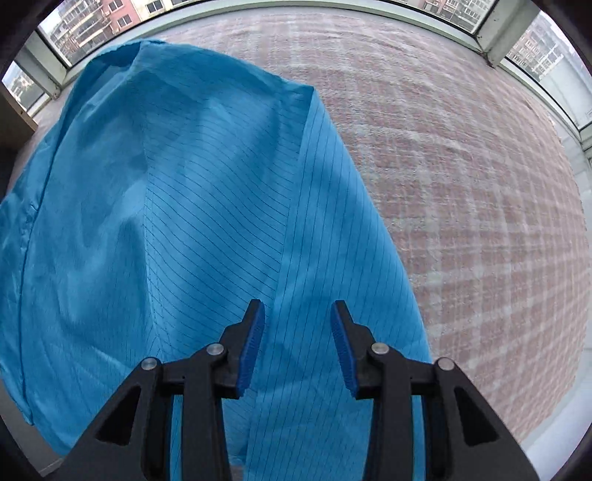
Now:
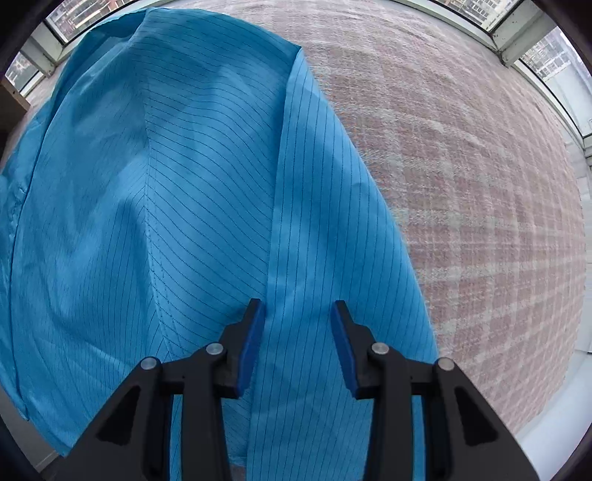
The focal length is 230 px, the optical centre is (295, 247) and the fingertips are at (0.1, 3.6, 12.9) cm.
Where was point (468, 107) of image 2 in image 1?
[448, 113]
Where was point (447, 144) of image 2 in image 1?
[424, 152]
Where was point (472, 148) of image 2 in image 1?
[452, 153]
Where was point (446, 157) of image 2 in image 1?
[422, 164]
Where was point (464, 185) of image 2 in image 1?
[443, 191]
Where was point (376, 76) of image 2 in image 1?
[351, 93]
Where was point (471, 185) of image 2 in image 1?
[451, 190]
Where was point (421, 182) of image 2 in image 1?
[396, 191]
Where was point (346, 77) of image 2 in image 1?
[323, 98]
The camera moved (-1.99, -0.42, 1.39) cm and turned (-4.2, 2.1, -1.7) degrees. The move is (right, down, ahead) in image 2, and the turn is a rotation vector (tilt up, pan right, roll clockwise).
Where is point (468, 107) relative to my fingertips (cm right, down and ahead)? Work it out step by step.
In image 1: (448, 113)
Lens distortion: too large to triangulate
Depth by eye ≈ 14.8 cm
Right of the camera ≈ 17.4 cm
Down from the camera ≈ -14.2 cm
From the fingertips = (right, down, depth) - fingertips = (17.4, -14.2, 14.8) - (0.1, 3.6, 12.9) = (17.3, -17.8, 1.9) cm
Would the fingertips close on that exact spot? no
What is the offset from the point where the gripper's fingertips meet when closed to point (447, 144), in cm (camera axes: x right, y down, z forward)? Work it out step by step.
In image 1: (424, 152)
Lens distortion: too large to triangulate
Depth by eye ≈ 15.0 cm
Right of the camera ≈ 13.0 cm
Down from the camera ≈ -8.9 cm
From the fingertips = (right, down, depth) - fingertips = (13.0, -8.9, 15.0) - (0.1, 3.6, 12.9) = (12.9, -12.5, 2.1) cm
Would the fingertips close on that exact spot? no
